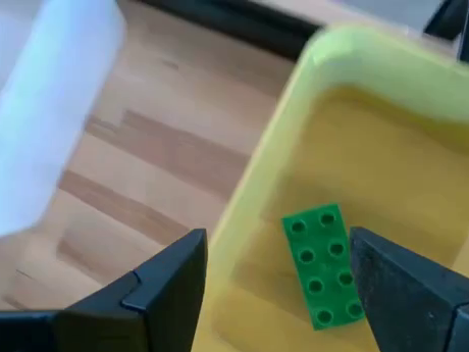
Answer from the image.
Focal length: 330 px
Assess: does a 40 millimetres forward motion of the gripper take the fingertips past the yellow bin at (403, 139)? (yes/no)
no
Which is positioned closer to the gripper's fingertips, the white bin at (38, 42) or the green block at (315, 228)?
the green block
right or left: where does the yellow bin at (403, 139) have to go to get to the green block at (315, 228)?
left
Should the gripper be moved down or up in the picture so that it moves away from the yellow bin at (403, 139)?
down
